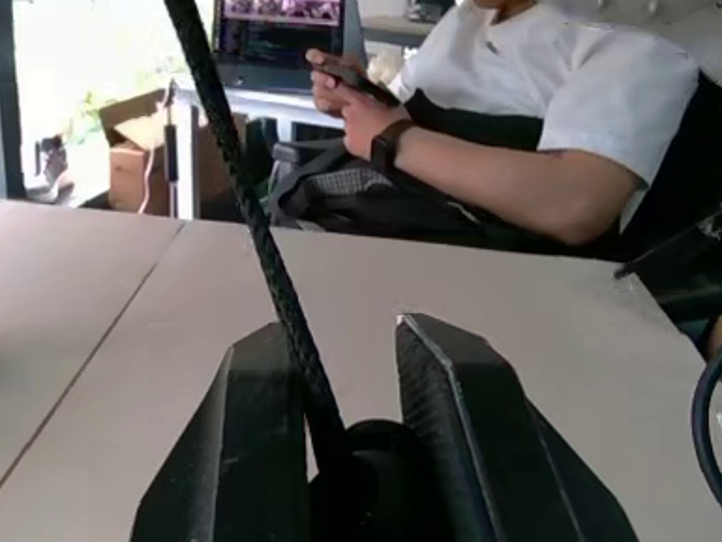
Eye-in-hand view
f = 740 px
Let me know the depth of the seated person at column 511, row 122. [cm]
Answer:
90.8cm
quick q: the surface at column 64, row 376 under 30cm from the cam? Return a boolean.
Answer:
False
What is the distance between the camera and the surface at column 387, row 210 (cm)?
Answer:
87.8cm
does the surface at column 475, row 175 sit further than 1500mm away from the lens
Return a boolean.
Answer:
False
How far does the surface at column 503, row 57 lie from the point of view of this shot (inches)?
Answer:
37.0in
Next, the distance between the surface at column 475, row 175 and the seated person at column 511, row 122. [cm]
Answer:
9.8cm
